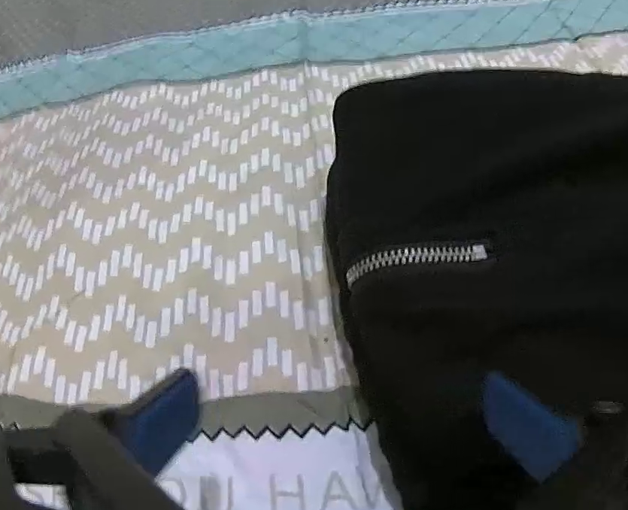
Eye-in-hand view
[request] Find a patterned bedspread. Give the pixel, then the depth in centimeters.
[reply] x=74, y=242, 31.3 centimeters
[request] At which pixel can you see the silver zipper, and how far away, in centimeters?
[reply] x=416, y=257, 21.0 centimeters
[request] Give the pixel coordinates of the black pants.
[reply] x=570, y=257
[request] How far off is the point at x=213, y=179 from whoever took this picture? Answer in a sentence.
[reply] It's 34.1 centimeters away.
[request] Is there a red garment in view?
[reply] No.
